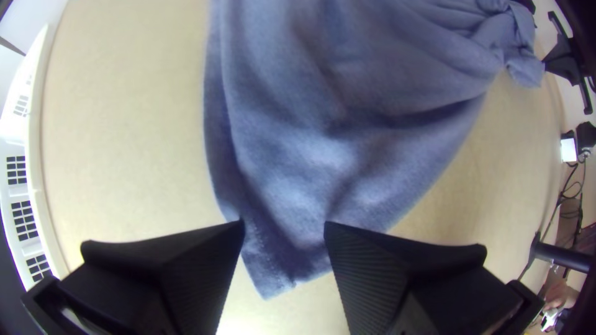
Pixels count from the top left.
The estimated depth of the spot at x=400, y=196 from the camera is 12.9 centimeters.
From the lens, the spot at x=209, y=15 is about 13.2 centimeters away.
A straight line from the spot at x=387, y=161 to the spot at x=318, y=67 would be 7.6 centimeters long.
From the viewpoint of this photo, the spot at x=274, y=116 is 12.6 centimeters away.
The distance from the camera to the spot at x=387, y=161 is 12.6 centimeters.
